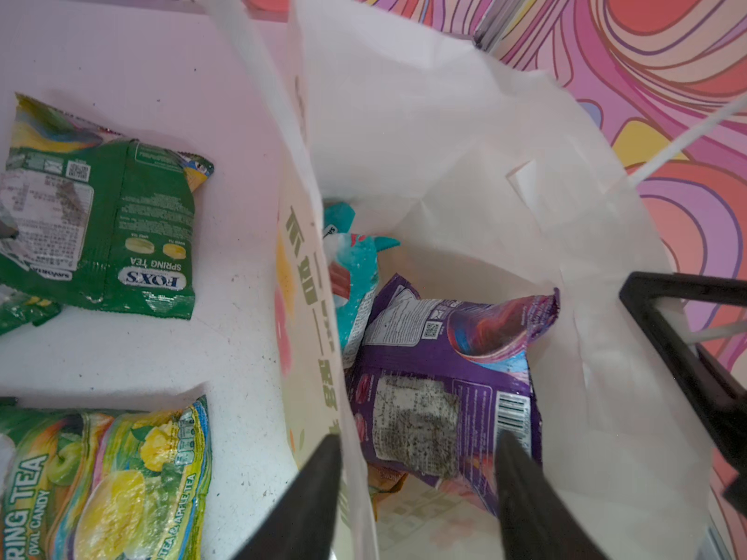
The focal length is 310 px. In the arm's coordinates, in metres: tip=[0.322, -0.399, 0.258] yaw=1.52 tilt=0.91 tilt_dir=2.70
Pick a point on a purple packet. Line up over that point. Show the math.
Purple packet: at (440, 383)
Spot straight below the gripper: (297, 418)
Offset right in the image: about 0.047 m
Offset up in the image: about 0.022 m
Image right, in the arm's axes = (cos(yaw), sin(yaw)) = (cos(1.52), sin(1.52)) = (0.051, 0.999)
Image up, in the arm's axes = (-sin(yaw), cos(yaw)) = (-0.999, 0.051)
Move = offset right * image right + offset up * image up = 0.047 * (0.051, 0.999) + 0.022 * (-0.999, 0.051) = (-0.020, 0.048) m
New position = tip + move = (0.322, -0.399) + (-0.020, 0.048) = (0.302, -0.351) m
Length of the move = sqrt((-0.020)^2 + 0.048^2) = 0.052 m
Lined up before moving (within 0.02 m)? 0.052 >= 0.02, so no
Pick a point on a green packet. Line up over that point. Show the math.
Green packet: at (94, 197)
Spot straight below the gripper: (297, 418)
Offset right in the image: about -0.172 m
Offset up in the image: about 0.153 m
Image right, in the arm's axes = (cos(yaw), sin(yaw)) = (cos(1.52), sin(1.52)) = (0.051, 0.999)
Image up, in the arm's axes = (-sin(yaw), cos(yaw)) = (-0.999, 0.051)
Move = offset right * image right + offset up * image up = -0.172 * (0.051, 0.999) + 0.153 * (-0.999, 0.051) = (-0.162, -0.164) m
New position = tip + move = (0.322, -0.399) + (-0.162, -0.164) = (0.160, -0.563) m
Length of the move = sqrt((-0.162)^2 + (-0.164)^2) = 0.231 m
Lined up before moving (within 0.02 m)? 0.231 >= 0.02, so no
